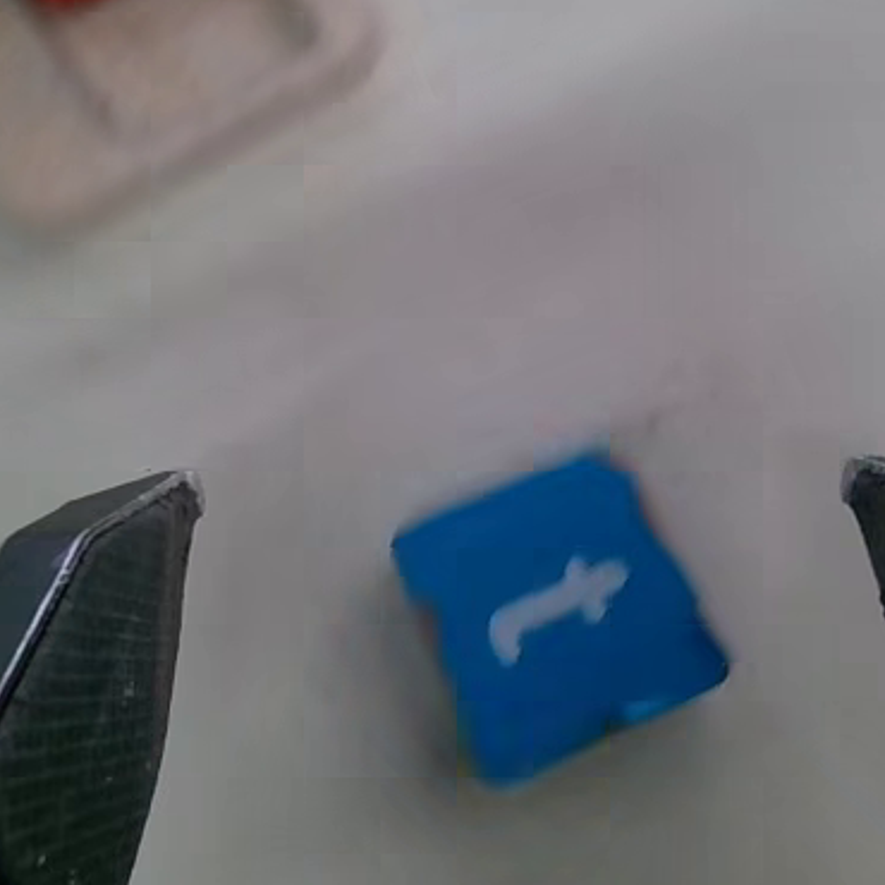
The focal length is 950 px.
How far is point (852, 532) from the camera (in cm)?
11.2
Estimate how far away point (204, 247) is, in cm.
13.5
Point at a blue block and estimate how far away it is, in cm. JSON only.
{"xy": [570, 635], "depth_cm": 10.5}
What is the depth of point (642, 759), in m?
0.104
